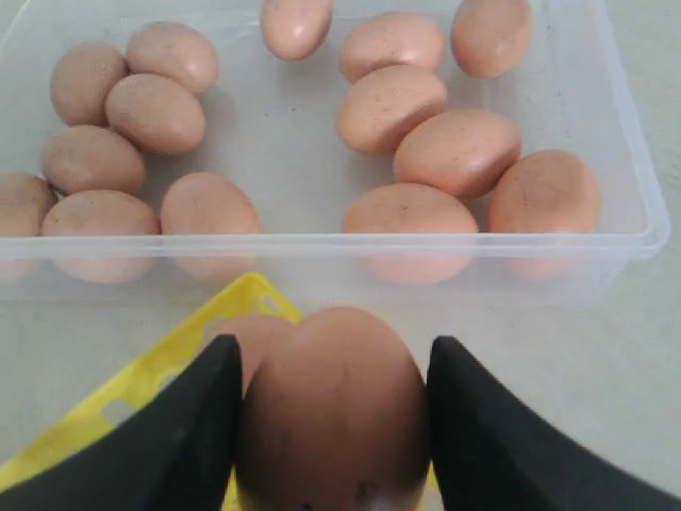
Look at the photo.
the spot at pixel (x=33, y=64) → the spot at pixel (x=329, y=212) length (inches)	8
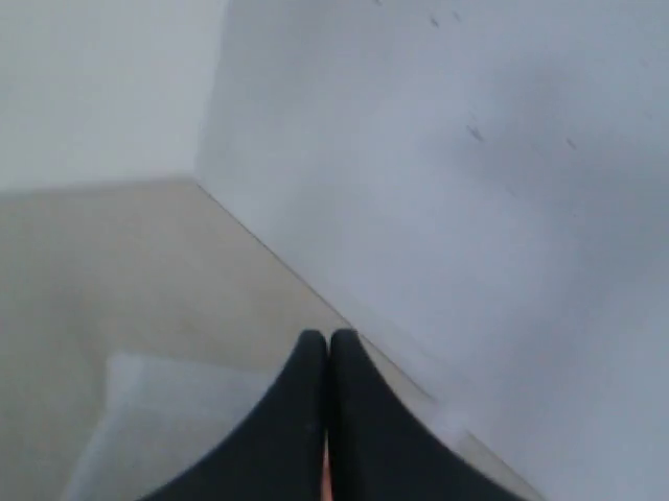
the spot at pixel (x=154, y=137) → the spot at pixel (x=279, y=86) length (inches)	10
